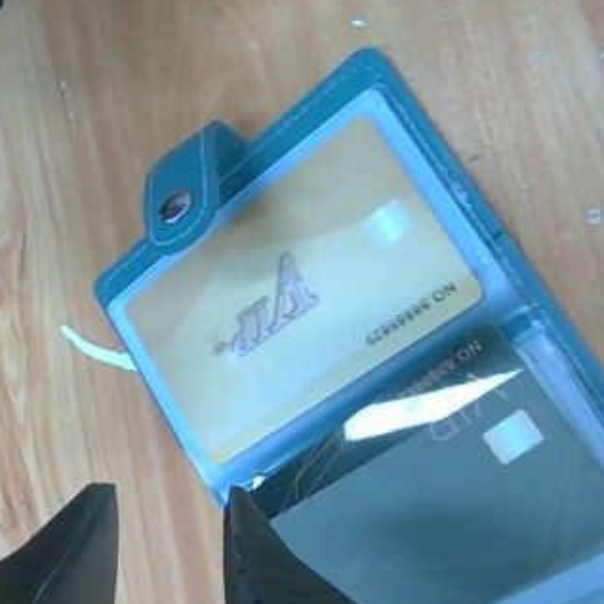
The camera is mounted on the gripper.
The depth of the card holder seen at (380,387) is 0.202 meters.
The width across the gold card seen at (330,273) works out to 0.054 meters.
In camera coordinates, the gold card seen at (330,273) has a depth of 0.205 meters.
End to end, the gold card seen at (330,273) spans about 0.085 meters.
